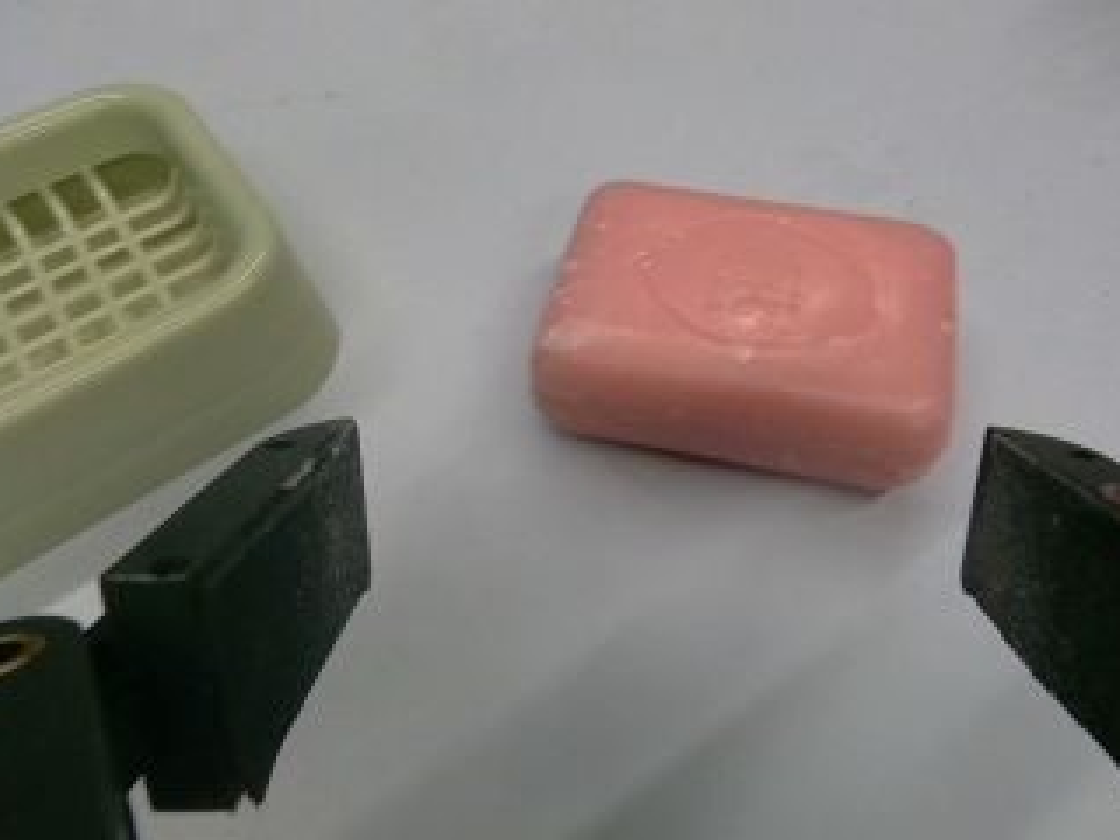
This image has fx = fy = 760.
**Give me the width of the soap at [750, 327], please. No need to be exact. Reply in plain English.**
It measures about 0.05 metres.

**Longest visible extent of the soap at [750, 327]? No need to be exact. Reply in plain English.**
Looks like 0.07 metres.

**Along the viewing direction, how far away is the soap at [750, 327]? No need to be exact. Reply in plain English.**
Around 0.14 metres.

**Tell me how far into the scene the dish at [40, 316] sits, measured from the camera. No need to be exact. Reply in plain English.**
The dish at [40, 316] sits about 0.16 metres away.

